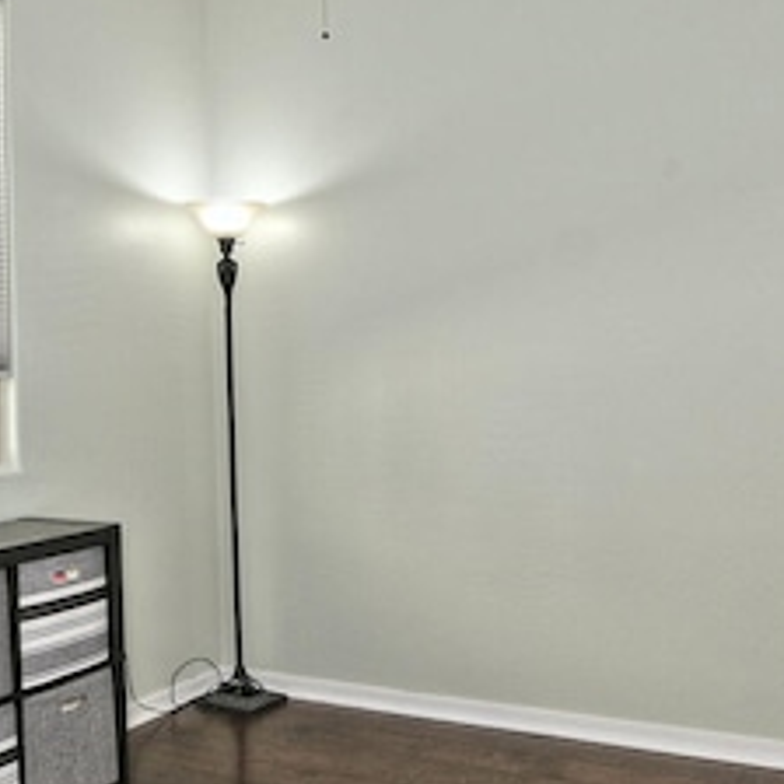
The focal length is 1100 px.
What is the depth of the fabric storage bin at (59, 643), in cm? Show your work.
Endpoints: (19, 656), (110, 630)
Physical span ≈ 24.8 cm
Apparent span = √((110 - 19)² + (656 - 630)²) = 95 px
Depth = focal length · physical span / apparent span = 1100 · 24.8 / 95 = 287.2 cm
